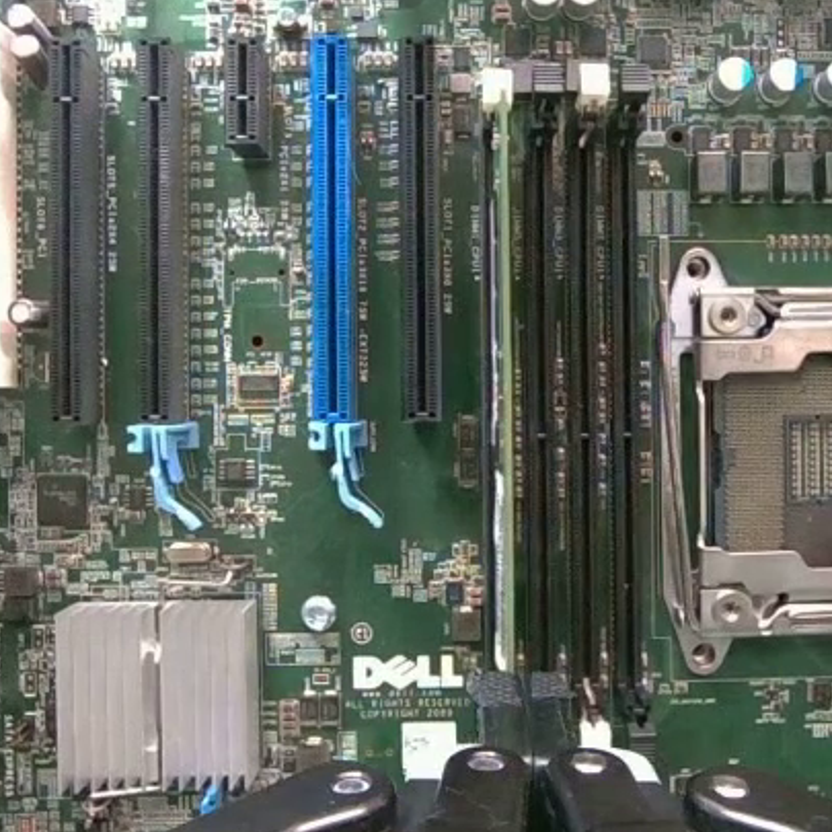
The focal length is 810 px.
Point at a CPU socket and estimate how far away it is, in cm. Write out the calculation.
Position in the image: (820, 438)
Edges: (825, 288), (831, 633)
Size in pixels = √((831 - 825)² + (633 - 288)²) = 345 px
Physical size ≈ 8.4 cm
Depth = focal length × physical size / size in pixels = 810 × 8.4 / 345 = 19.7 cm
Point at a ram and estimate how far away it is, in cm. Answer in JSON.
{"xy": [496, 389], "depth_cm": 18.8}
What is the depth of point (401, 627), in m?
0.197
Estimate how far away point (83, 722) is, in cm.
18.4
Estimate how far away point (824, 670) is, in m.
0.200
